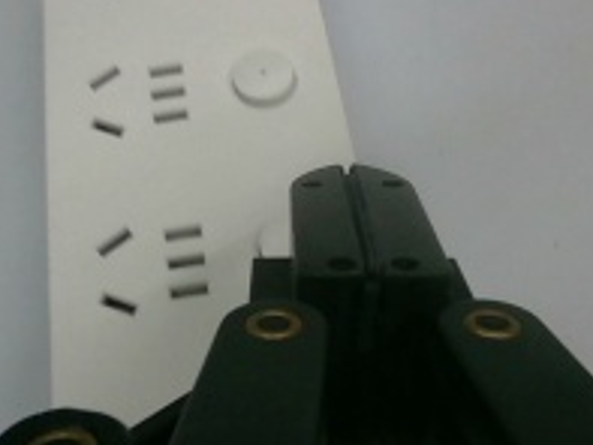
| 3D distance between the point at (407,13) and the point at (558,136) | 5.9 centimetres |
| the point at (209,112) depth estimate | 15.4 centimetres |
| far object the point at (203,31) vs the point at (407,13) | the point at (407,13) |
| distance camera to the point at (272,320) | 7.8 centimetres |
